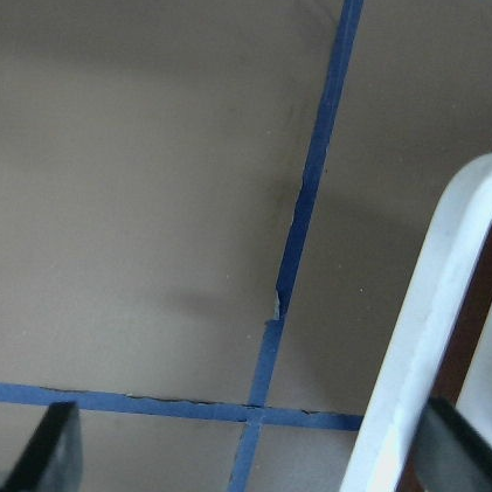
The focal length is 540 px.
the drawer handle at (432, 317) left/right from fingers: Right 4.6 centimetres
